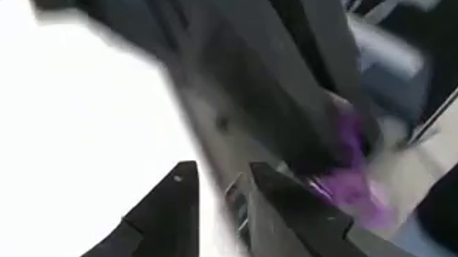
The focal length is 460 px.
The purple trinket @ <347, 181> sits 3.2 cm from the gripper's fingertips.
